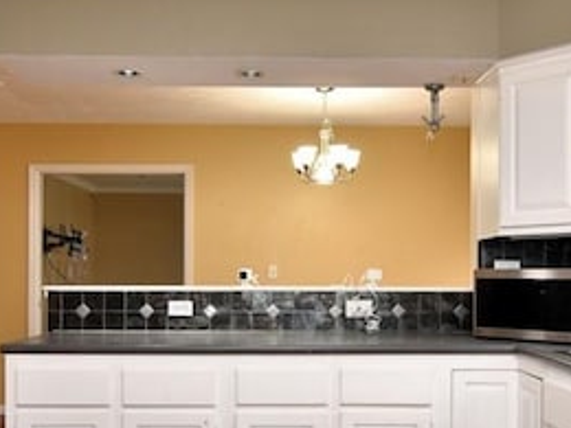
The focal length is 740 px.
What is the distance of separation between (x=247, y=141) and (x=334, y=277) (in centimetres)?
136

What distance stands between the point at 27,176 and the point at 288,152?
2.15m

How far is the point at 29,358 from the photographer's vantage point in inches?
114

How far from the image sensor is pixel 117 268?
1030 centimetres

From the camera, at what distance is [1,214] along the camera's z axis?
6.10m

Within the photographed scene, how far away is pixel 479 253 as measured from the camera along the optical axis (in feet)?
11.2

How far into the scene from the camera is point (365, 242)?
6.25 metres

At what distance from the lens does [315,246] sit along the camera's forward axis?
20.5ft

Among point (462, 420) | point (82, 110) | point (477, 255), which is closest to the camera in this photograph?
point (462, 420)

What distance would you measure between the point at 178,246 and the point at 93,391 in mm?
7612

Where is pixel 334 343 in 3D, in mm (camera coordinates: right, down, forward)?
(202, 527, 2926)

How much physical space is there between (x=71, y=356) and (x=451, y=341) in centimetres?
154

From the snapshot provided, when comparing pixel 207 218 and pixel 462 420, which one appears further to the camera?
pixel 207 218

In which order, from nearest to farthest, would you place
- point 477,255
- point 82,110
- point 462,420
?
point 462,420 → point 477,255 → point 82,110

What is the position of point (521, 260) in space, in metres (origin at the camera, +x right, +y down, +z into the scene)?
(1.10, 0.22, 3.39)

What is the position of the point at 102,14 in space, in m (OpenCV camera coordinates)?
(-0.78, -0.84, 3.25)

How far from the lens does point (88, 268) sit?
938 cm

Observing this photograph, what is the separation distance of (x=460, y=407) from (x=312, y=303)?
1.02m

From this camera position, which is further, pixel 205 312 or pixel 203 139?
pixel 203 139

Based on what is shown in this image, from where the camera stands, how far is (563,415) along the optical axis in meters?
2.36

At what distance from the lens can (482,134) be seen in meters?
3.43

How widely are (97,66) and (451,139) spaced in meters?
3.71

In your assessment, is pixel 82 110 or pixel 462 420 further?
pixel 82 110
